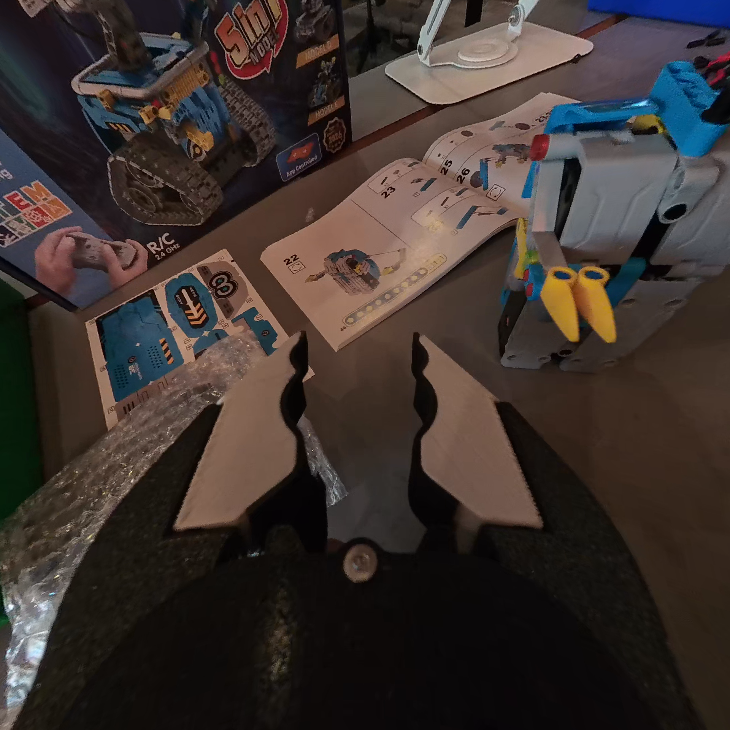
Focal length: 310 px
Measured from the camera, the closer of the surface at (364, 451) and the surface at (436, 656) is the surface at (436, 656).
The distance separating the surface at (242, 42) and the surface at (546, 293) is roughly 11.3 in.
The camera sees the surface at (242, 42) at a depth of 8.7 in.
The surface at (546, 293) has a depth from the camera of 3.6 in.
